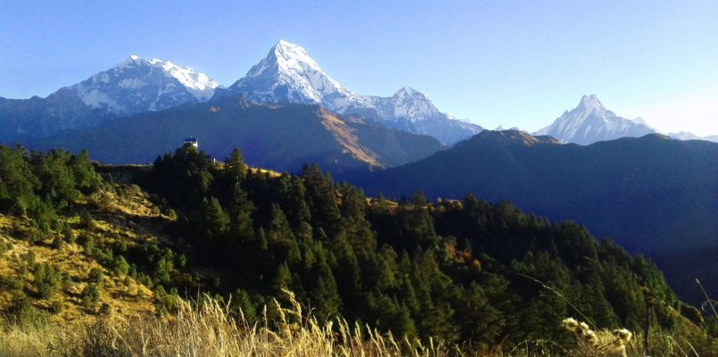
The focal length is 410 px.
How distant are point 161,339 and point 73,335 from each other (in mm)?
2153

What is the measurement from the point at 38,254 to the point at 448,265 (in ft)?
158

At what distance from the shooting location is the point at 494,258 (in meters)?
69.8

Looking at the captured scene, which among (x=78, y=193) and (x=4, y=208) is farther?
(x=78, y=193)

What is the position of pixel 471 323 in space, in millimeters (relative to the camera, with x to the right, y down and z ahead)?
(8898, 11476, 32531)

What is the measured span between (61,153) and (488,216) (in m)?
68.8

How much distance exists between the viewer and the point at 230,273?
41594 mm

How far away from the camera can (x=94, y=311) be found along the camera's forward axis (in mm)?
24484

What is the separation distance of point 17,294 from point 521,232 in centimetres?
7370

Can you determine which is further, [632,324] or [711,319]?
[632,324]

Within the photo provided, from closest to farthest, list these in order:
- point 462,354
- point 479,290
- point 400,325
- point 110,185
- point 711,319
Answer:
point 462,354 → point 711,319 → point 400,325 → point 479,290 → point 110,185

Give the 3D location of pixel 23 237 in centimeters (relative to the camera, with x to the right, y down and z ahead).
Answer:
(-2560, 453, 3136)

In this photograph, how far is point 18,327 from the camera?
602cm

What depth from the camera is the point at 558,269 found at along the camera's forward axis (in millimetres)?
52188

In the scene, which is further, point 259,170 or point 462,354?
point 259,170

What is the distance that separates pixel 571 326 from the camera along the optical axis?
323 cm

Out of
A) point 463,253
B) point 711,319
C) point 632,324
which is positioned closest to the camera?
point 711,319

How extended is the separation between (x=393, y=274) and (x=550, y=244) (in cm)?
4248

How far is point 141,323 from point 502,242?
76.7 m

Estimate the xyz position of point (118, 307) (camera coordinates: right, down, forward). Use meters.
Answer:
(-15.14, 8.10, 25.83)

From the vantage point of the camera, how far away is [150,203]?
175ft

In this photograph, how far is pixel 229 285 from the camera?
3900 cm

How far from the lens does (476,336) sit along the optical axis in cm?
3092
